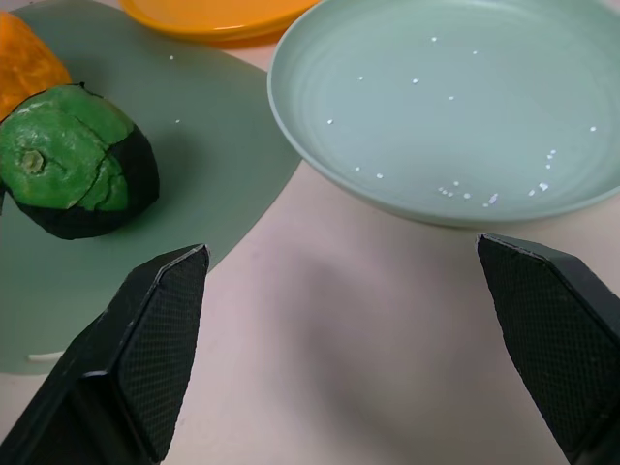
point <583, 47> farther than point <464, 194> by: 35 mm
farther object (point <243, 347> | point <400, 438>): point <243, 347>
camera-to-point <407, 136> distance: 197 mm
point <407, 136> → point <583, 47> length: 113 mm
